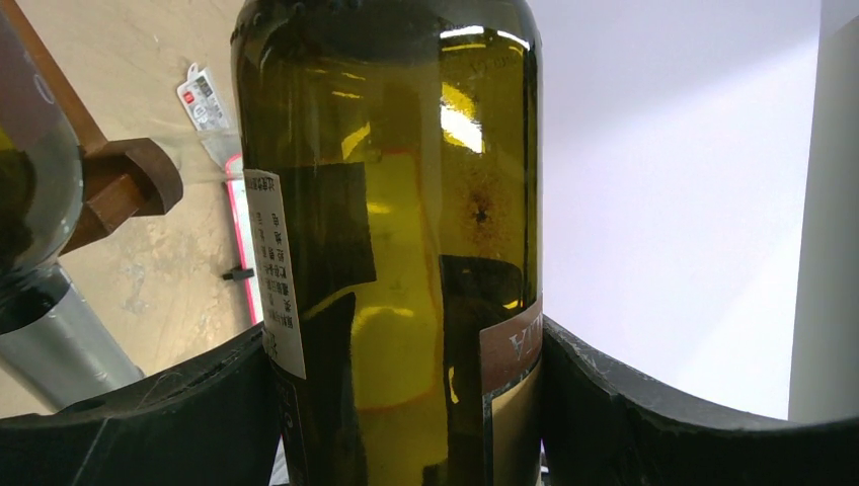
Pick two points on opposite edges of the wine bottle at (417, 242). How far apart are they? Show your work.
True size ≈ 6.0 cm
Edges: (254, 244), (539, 241)
Apparent size = √((539 - 254)² + (244 - 241)²) = 285 px
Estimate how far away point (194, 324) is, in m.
0.564
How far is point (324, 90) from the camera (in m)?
0.077
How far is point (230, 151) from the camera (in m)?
0.640
